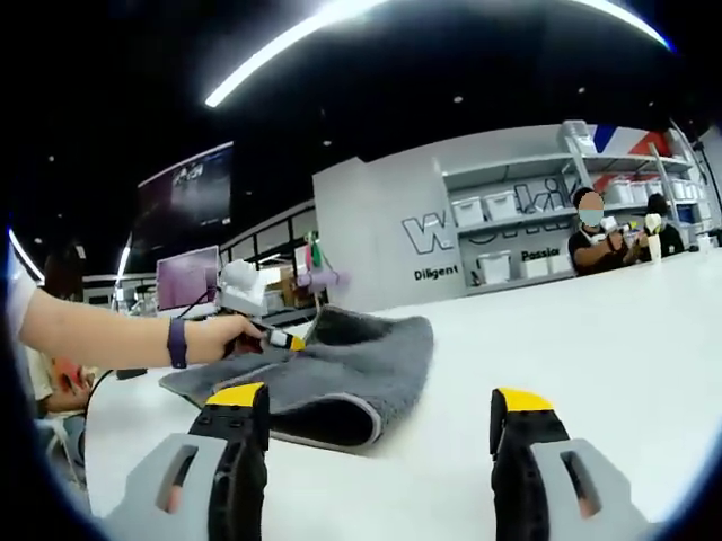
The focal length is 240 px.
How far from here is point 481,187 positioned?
2.447 metres

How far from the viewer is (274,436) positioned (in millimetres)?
164

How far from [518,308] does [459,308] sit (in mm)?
221

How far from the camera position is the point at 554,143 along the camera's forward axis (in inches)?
79.99

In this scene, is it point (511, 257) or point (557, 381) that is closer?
point (557, 381)

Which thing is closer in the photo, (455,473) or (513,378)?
(455,473)

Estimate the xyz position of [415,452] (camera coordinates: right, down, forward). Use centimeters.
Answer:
(2.8, 11.6, 13.2)

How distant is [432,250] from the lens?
108.79 inches

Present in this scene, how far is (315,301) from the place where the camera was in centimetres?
295.8

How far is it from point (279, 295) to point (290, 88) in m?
2.395

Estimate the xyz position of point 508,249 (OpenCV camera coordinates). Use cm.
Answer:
(150.9, -37.9, 240.9)

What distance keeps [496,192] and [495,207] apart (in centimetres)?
68.4

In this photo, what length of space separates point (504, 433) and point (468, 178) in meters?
2.577

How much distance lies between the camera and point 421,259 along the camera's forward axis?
281.7 centimetres

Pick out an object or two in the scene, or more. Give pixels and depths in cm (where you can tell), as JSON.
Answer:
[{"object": "towel", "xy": [339, 378], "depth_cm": 26.2}, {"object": "table", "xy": [587, 349]}, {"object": "monitor", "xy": [186, 282], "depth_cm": 74.5}]

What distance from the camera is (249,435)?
0.216 feet

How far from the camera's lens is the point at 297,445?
15.3 cm

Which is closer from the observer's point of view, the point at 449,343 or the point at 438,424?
the point at 438,424
